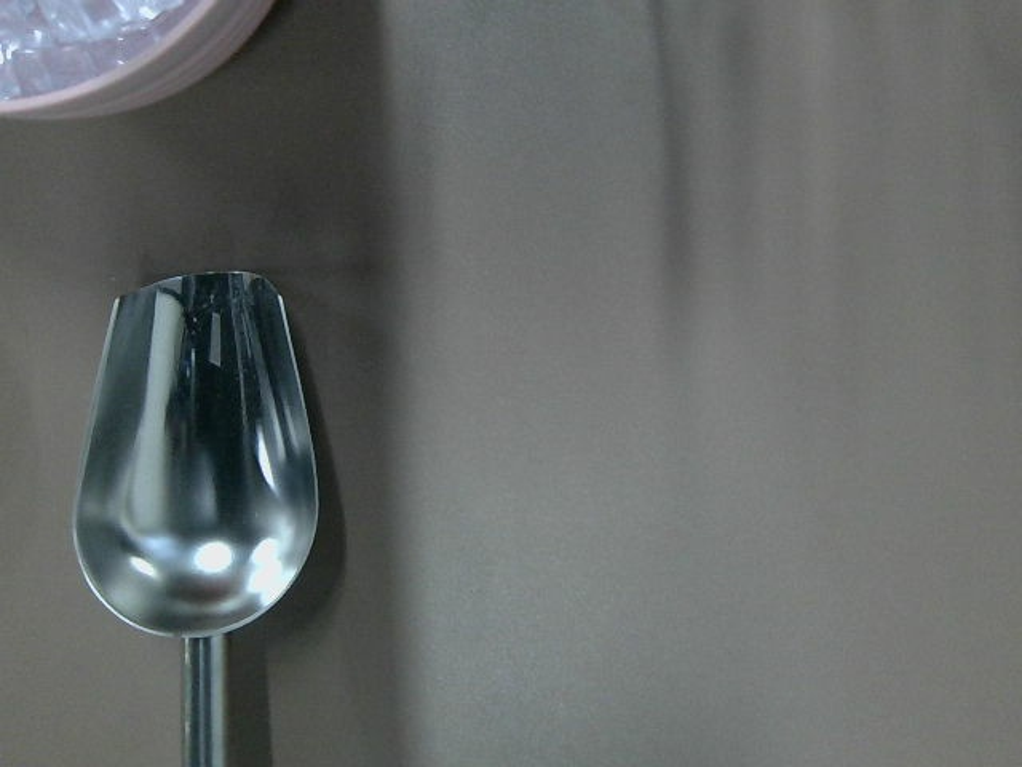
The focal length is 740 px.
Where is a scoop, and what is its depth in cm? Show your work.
Pixel: (197, 504)
Edges: (76, 497), (313, 534)
Size in the image = √((313 − 76)² + (534 − 497)²) = 240 px
Physical size ≈ 9.6 cm
Depth = focal length × physical size / size in the image = 740 × 9.6 / 240 = 29.6 cm
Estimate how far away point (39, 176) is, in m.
0.319
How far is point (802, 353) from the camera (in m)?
0.328
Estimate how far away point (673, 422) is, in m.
0.330
